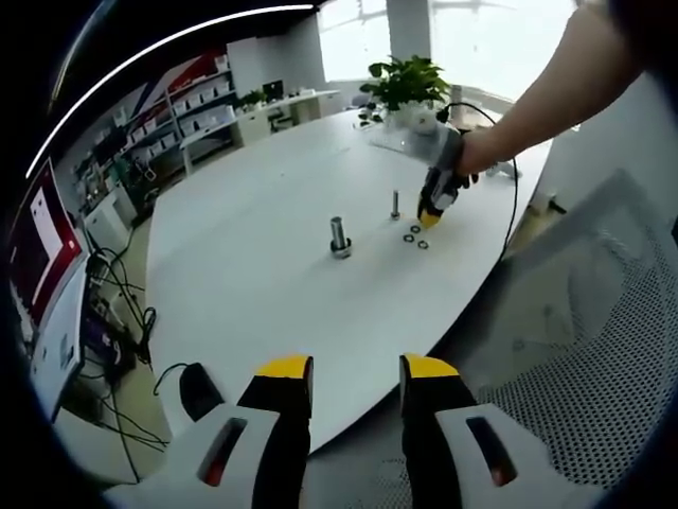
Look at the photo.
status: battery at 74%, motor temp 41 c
**How far is the thick bolt at (339,235) from me, looking through this camera? (in inches) Just the number.**
13.4

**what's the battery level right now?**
the battery is at 74%.

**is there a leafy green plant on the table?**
yes, at the far end

**how far the thin threaded stud at (395,204) from the thick bolt at (339,235)
(in inches) Just the number.**
5.2

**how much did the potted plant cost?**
can't tell from a photo

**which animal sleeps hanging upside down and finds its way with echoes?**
that would be a bat.

**The white table at (265,275) is how far from the spot at (166,306)? (in inches) Just the number.**
9.4

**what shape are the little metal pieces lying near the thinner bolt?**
small rings

